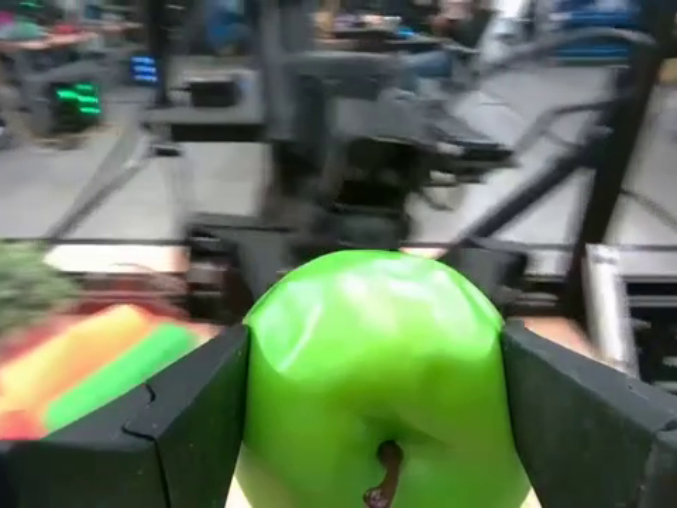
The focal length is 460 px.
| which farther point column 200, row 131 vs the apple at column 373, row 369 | Point column 200, row 131 |
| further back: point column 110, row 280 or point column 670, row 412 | Point column 110, row 280 |
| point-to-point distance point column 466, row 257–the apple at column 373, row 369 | 14.9 centimeters |
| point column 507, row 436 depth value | 9.3 centimeters |
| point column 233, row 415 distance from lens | 8.8 centimeters |
